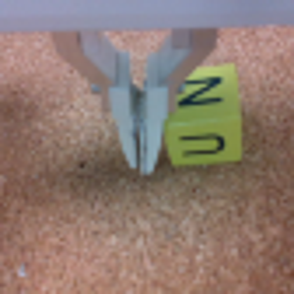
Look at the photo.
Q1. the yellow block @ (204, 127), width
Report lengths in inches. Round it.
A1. about 1in

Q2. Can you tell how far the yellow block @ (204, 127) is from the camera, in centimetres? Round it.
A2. about 16cm

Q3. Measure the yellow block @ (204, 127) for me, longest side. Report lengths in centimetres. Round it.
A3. about 5cm

